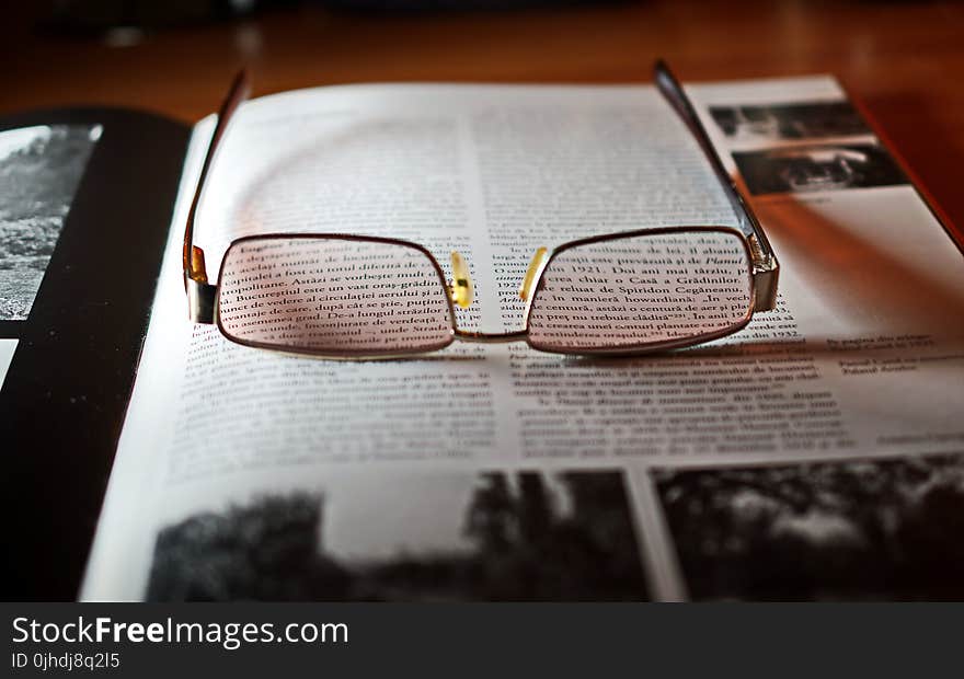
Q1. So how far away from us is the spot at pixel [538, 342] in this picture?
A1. The camera is 320 mm from the spot at pixel [538, 342].

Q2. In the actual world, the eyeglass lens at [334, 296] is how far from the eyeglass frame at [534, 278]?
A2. Around 47 mm.

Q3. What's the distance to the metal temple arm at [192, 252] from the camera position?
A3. Depth: 345 mm.

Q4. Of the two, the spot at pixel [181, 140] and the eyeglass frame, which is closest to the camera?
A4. It's the eyeglass frame.

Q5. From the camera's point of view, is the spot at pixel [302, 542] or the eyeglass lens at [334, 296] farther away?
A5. The eyeglass lens at [334, 296] is deeper.

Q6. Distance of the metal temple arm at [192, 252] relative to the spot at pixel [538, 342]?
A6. 89 mm

